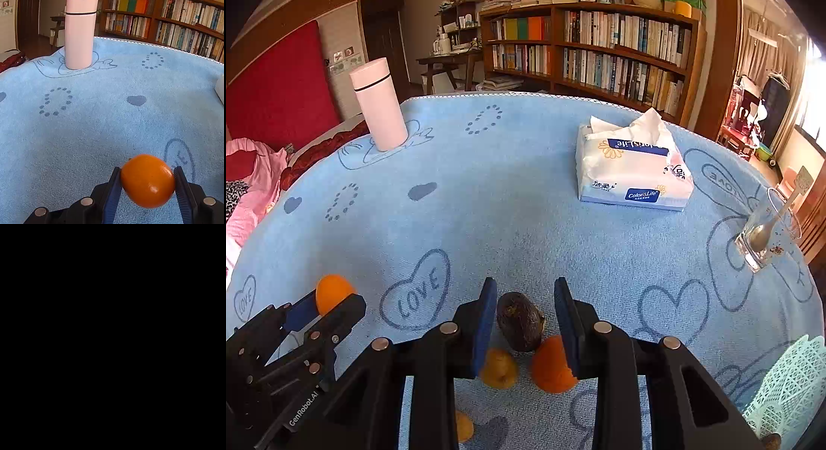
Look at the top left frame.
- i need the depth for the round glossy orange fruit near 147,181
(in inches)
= 3.7
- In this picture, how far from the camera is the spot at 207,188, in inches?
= 5.5
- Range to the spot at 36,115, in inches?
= 8.2
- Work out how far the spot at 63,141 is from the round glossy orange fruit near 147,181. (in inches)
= 4.8
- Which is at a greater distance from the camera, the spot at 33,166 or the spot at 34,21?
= spot at 34,21
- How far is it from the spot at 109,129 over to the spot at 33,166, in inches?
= 4.1
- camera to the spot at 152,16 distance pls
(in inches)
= 50.3
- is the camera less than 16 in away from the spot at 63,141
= Yes.
